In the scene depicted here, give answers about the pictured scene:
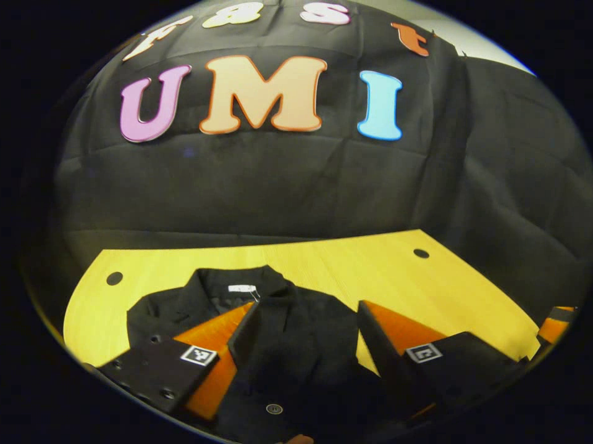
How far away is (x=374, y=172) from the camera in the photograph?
55.3 centimetres

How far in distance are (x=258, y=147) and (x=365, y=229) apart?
46.2cm

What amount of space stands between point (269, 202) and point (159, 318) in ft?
1.438

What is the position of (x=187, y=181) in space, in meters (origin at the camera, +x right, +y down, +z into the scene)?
(-0.312, -0.131, 0.486)

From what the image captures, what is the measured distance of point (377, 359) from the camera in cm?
7.8

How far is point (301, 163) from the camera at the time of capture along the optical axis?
51.1 cm

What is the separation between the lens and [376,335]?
9.0 centimetres

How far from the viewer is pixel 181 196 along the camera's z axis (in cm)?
50.3

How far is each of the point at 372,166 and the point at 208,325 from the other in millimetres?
593

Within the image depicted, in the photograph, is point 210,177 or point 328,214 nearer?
point 210,177

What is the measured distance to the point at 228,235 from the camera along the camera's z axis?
596 mm

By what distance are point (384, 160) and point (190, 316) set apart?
2.150 ft

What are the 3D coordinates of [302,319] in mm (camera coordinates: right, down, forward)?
(8, 173, 271)

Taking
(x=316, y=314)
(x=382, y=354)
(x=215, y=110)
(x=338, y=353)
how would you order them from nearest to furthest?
(x=382, y=354) < (x=338, y=353) < (x=316, y=314) < (x=215, y=110)

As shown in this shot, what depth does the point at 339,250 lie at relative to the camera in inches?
19.32

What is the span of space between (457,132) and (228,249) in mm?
844

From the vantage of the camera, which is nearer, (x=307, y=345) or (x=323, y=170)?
(x=307, y=345)

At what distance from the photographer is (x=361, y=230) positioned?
655 millimetres

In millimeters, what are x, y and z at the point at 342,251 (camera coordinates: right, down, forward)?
(117, 87, 482)

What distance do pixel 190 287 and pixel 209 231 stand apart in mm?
306

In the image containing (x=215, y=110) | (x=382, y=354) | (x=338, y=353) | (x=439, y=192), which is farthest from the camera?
(x=439, y=192)

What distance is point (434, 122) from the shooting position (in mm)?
443

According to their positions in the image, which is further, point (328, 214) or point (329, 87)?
point (328, 214)
